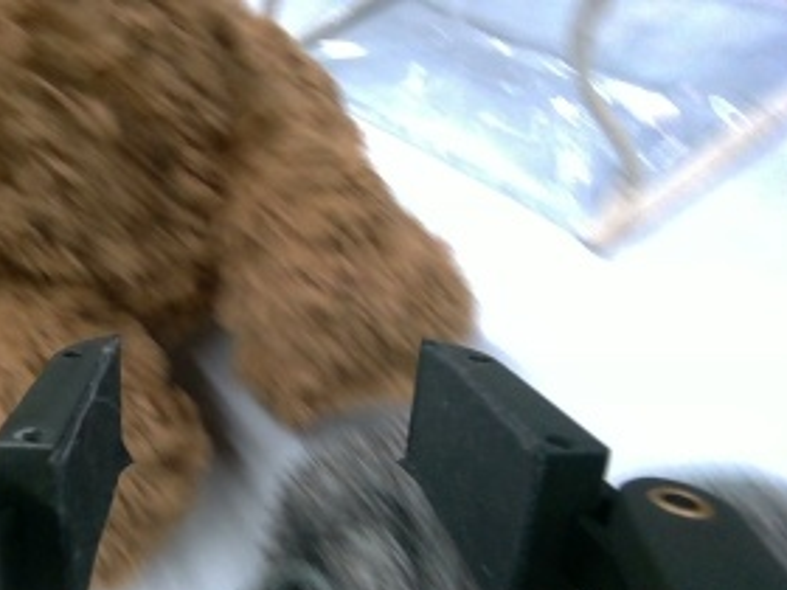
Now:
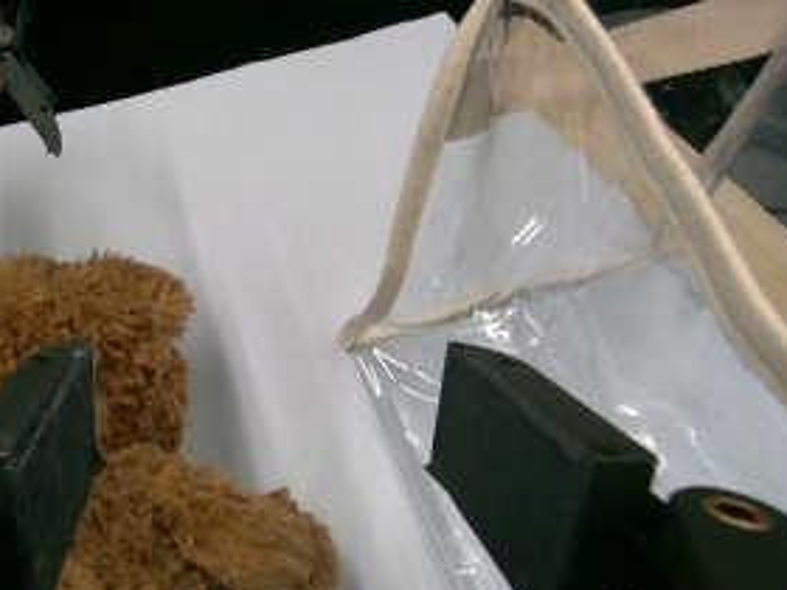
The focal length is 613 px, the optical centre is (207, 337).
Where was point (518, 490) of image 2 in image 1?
on the gripper
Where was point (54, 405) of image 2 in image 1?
on the gripper
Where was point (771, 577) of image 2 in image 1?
on the gripper
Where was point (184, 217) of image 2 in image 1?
hidden
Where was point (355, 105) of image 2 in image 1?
out of view
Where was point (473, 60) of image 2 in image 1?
out of view
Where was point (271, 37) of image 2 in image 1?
out of view
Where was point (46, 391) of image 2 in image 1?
on the gripper
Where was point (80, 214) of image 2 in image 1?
out of view
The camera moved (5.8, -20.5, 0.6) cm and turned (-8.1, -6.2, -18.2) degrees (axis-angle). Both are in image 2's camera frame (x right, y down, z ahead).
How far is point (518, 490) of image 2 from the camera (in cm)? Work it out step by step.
Same point in image 1: it moves with the camera, so can't triangulate
Depth: about 7.9 cm
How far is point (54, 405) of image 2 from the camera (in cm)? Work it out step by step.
Same point in image 1: it moves with the camera, so can't triangulate
Depth: about 8.1 cm
